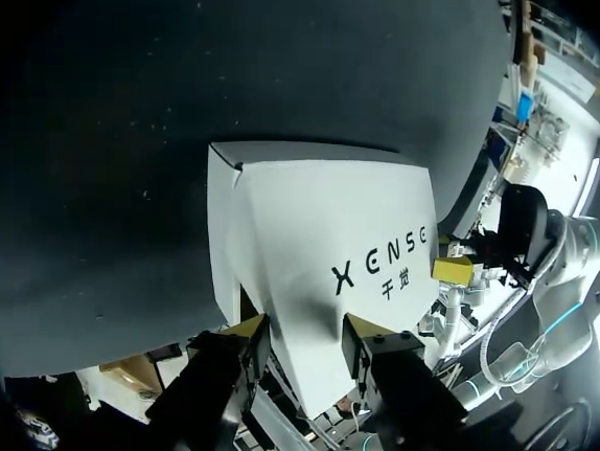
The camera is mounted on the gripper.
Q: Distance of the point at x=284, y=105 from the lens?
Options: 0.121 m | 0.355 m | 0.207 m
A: 0.121 m
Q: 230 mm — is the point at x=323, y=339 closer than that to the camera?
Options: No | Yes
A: Yes
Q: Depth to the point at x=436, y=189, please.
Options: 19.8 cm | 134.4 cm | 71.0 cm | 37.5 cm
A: 37.5 cm
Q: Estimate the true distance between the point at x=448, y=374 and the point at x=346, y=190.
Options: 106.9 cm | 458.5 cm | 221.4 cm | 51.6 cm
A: 458.5 cm
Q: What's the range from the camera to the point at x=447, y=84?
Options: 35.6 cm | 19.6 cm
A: 19.6 cm
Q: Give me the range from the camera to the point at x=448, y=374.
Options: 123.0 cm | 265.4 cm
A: 265.4 cm
